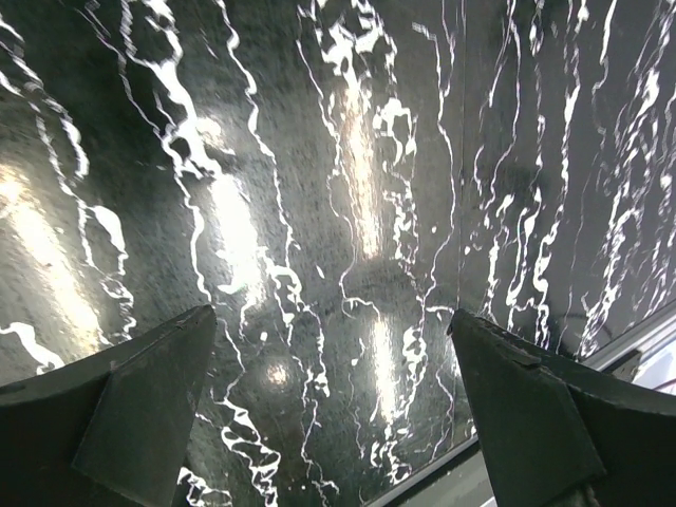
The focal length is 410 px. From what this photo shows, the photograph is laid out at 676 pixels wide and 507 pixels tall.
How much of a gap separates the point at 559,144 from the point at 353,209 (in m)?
0.217

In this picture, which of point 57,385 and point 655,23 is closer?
point 57,385

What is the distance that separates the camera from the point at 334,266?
0.294 m

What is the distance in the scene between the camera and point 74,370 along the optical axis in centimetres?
8.4

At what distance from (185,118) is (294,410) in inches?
9.06

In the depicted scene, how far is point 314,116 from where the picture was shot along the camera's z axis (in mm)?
245

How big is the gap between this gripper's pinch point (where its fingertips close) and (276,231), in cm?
12.4

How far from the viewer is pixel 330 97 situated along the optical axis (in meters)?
0.246

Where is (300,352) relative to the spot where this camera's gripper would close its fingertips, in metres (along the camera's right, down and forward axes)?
(-0.027, 0.052, 0.160)

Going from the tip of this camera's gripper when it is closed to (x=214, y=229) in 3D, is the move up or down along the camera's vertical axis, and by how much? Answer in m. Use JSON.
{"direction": "up", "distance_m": 0.035}

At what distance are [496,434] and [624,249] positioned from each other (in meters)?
0.509

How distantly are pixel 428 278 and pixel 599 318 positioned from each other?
34.3cm

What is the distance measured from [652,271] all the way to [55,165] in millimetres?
694

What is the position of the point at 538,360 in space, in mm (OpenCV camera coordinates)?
(45, 24, 93)

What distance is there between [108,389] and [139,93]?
0.544 feet

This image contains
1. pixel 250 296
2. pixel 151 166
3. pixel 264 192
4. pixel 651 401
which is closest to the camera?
pixel 651 401

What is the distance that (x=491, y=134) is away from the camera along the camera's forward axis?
12.67 inches

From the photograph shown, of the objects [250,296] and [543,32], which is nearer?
[250,296]

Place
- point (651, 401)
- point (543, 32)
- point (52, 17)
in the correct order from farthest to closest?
point (543, 32) → point (52, 17) → point (651, 401)

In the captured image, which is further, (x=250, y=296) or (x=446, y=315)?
(x=446, y=315)

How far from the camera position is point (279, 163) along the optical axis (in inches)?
9.66

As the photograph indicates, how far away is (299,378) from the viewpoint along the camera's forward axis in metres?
0.318

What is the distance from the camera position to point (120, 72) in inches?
7.50

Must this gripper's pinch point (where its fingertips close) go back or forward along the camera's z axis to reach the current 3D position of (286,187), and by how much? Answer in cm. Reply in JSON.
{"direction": "forward", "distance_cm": 10.4}

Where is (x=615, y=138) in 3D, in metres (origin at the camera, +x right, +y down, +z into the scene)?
(0.276, -0.119, 0.408)

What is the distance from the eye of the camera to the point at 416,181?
0.990 ft

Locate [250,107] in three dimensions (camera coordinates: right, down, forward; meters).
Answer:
(-0.049, -0.082, 0.225)
